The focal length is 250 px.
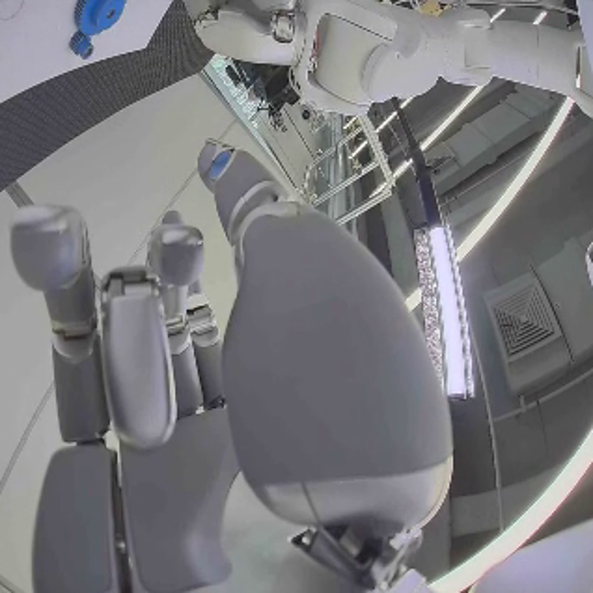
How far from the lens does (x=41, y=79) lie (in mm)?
128

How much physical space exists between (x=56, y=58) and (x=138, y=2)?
117 mm

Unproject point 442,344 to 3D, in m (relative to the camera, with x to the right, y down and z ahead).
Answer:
(0.373, 0.103, 0.597)

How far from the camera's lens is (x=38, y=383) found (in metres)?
0.698

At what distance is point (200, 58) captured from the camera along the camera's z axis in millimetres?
532

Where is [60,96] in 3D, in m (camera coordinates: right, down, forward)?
(-0.289, -0.197, 0.180)

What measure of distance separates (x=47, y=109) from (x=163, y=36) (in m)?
0.223

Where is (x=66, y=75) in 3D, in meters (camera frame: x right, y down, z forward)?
(-0.264, -0.205, 0.164)

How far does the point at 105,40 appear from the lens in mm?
177

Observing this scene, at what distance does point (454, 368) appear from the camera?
0.569 metres

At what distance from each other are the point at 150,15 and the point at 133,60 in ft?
0.297

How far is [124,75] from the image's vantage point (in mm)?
284

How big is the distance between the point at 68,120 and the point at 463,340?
34.31 inches

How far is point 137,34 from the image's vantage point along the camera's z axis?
224 mm

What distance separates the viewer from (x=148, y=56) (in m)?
0.304

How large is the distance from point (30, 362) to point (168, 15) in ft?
3.858

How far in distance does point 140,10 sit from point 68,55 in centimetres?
11.0

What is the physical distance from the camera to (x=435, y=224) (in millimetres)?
654
